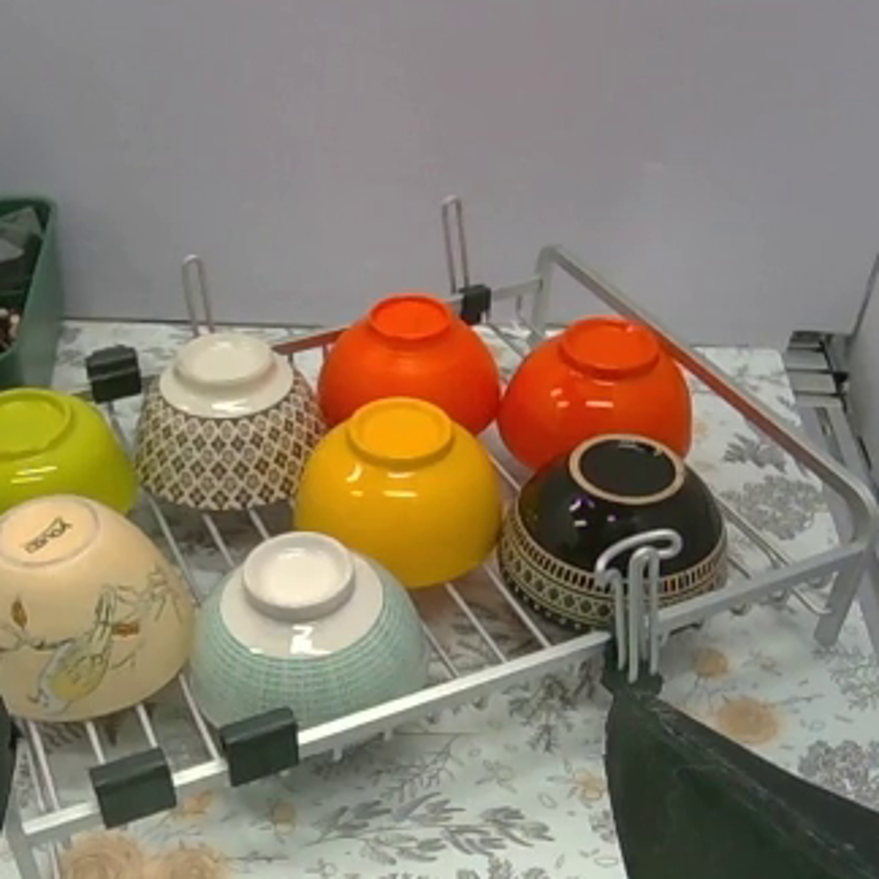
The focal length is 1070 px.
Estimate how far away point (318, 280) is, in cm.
81.4
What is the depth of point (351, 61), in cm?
70.1
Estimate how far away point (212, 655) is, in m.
0.46
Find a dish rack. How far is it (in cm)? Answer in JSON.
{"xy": [155, 752], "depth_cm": 41.1}
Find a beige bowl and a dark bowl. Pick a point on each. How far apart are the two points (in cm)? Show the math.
Beige bowl: at (82, 617), depth: about 46.0 cm
Dark bowl: at (619, 486), depth: about 49.0 cm
Gap across the image: about 24.7 cm
Depth gap = 49.0 - 46.0 = 3.0 cm
Distance = sqrt(gap across the image^2 + depth gap^2) = sqrt(24.7^2 + 3.0^2) = 24.9 cm
